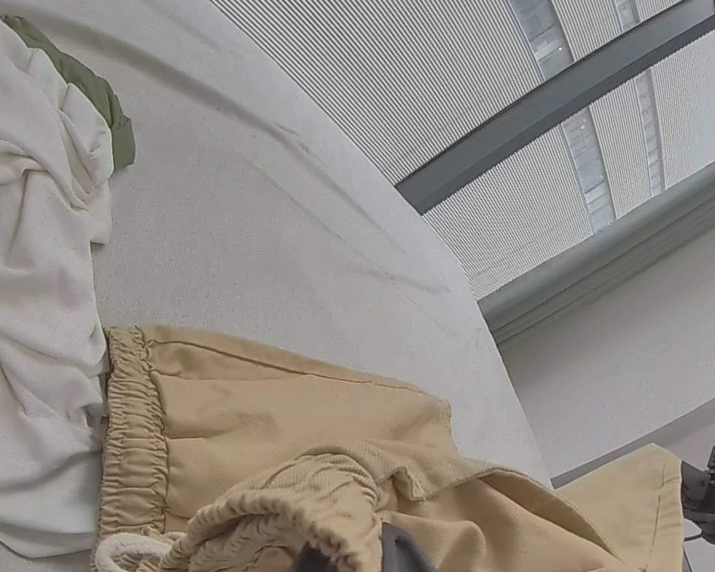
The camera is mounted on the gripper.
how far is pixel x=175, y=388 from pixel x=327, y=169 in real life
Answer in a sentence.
A string stretched from pixel x=327, y=169 to pixel x=175, y=388 would measure 23.9 inches.

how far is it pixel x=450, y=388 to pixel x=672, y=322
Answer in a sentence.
The actual distance between pixel x=450, y=388 and pixel x=672, y=322 is close to 69.1 inches.

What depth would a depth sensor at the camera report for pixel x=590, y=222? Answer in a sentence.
In camera coordinates, pixel x=590, y=222 has a depth of 67.4 inches.

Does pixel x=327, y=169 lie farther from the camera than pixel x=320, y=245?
Yes.

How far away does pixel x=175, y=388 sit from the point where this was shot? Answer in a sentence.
Pixel x=175, y=388 has a depth from the camera of 7.7 inches.

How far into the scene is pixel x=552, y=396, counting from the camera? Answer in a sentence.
From where the picture was taken, pixel x=552, y=396 is about 73.5 inches away.

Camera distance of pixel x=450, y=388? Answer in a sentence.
In camera coordinates, pixel x=450, y=388 has a depth of 25.3 inches.

